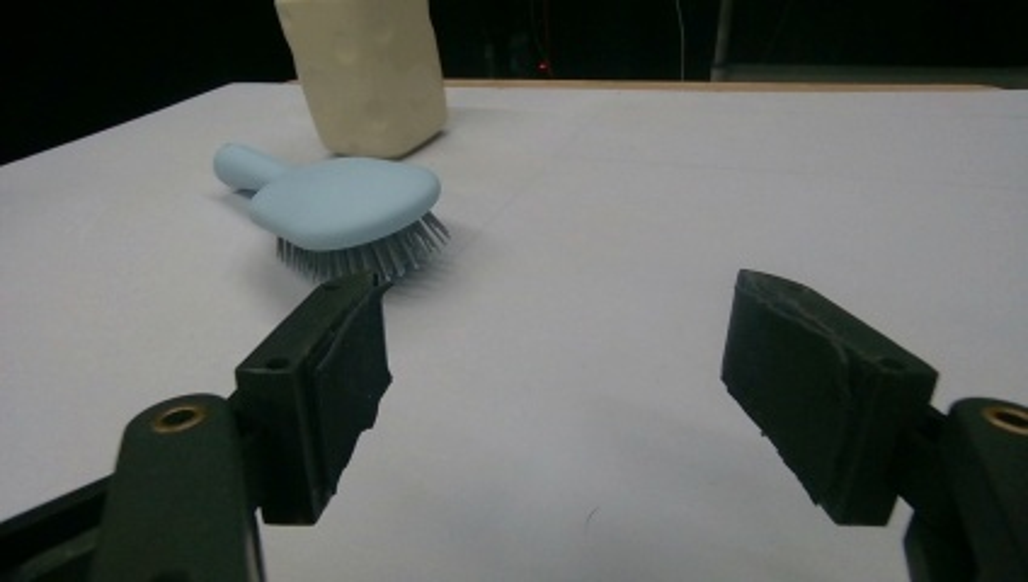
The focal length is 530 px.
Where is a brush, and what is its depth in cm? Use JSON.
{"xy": [345, 207], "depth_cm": 21.6}
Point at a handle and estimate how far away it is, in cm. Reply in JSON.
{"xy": [248, 168], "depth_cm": 32.4}
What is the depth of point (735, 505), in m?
0.14
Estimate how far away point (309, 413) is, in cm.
7.1
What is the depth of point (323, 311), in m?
0.08
